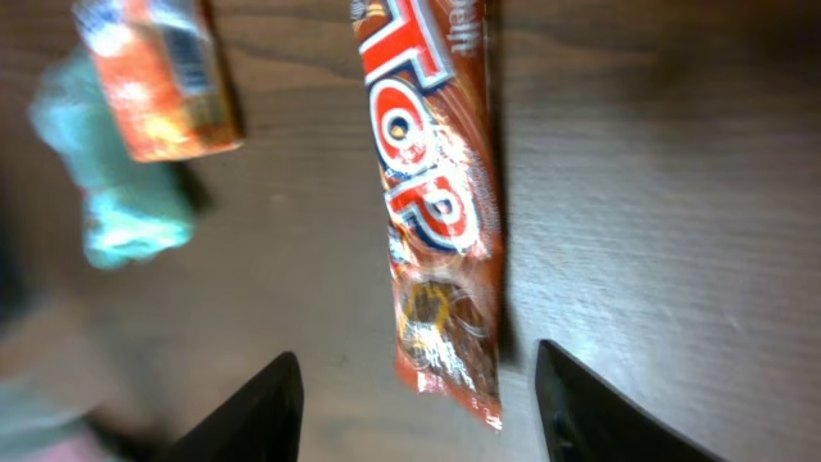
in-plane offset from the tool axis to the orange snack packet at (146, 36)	left 10.8 cm, then up 7.3 cm
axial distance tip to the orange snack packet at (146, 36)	11.5 cm
